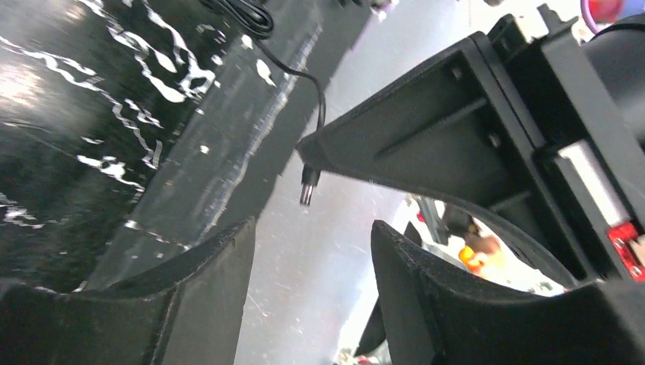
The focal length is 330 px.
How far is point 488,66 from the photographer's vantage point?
11.7 centimetres

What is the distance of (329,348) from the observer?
56.7cm

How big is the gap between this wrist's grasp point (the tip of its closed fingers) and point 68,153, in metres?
0.150

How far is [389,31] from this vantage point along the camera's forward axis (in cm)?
46.6

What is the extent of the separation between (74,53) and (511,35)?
0.211 metres

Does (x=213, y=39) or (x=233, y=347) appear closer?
(x=233, y=347)

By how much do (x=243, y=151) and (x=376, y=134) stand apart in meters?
0.181

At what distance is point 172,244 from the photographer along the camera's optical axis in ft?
0.856

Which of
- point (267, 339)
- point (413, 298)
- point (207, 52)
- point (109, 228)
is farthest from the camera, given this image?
point (267, 339)

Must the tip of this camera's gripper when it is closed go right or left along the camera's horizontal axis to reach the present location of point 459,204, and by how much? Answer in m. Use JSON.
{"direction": "right", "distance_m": 0.059}

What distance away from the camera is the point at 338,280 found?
0.527 meters

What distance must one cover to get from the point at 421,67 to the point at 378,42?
1.172 ft

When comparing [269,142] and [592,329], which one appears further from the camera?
[269,142]

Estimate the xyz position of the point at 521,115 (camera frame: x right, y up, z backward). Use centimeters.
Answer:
(7.3, 2.5, -11.6)

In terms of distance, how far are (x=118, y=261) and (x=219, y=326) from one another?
0.562ft

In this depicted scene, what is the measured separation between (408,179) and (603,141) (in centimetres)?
6.5

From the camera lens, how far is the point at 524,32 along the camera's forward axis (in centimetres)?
10.1

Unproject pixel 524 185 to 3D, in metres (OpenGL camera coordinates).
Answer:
(0.079, 0.000, -0.124)

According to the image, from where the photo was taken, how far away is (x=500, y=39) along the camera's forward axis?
4.41 inches

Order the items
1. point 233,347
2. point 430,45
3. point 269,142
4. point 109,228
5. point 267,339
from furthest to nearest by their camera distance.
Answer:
1. point 430,45
2. point 267,339
3. point 269,142
4. point 109,228
5. point 233,347

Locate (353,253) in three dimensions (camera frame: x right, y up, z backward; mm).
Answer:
(61, -113, -546)

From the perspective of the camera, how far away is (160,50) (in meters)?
0.216

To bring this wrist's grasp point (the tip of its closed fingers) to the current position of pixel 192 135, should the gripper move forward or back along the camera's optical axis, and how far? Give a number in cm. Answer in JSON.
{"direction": "forward", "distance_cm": 10.3}

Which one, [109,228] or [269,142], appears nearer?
[109,228]

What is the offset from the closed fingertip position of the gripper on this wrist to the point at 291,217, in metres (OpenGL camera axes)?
(-0.026, -0.020, -0.232)

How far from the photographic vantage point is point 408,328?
3.56 inches

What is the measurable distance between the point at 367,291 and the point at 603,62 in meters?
0.596
